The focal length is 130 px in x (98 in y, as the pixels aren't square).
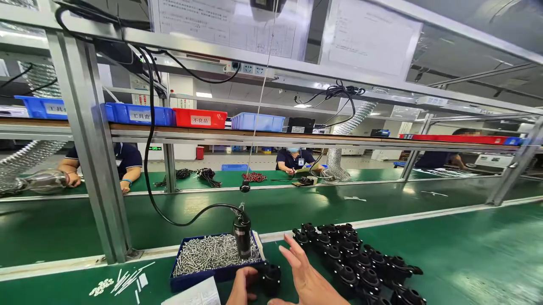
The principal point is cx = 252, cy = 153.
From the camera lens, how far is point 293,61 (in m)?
0.321

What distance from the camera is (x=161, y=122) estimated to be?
1.108 feet

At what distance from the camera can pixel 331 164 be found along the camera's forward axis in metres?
0.948

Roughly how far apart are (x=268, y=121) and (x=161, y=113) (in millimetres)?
278

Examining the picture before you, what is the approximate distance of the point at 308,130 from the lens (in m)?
0.641

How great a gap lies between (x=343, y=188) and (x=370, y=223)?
48.9 centimetres

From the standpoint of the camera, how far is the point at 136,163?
1119mm

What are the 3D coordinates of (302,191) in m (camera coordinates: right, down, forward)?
(0.362, 0.361, 0.953)

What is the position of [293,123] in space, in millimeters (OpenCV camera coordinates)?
(193, -188, 623)

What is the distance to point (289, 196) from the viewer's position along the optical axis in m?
0.889

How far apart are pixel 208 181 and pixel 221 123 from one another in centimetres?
74.6

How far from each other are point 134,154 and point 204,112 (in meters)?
1.136

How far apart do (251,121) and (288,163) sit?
1365mm

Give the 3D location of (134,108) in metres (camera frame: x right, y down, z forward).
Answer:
(-0.283, -0.145, 0.320)

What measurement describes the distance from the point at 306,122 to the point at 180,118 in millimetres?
528

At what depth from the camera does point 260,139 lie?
409 millimetres

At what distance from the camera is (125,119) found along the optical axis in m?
0.316

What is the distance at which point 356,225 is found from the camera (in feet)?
1.968
